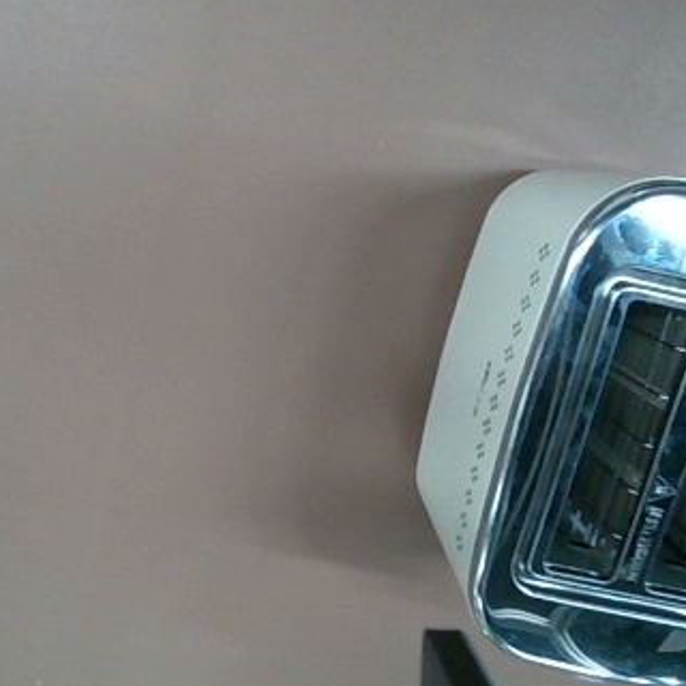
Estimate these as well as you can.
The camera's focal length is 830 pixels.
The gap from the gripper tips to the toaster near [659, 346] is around 320 mm.
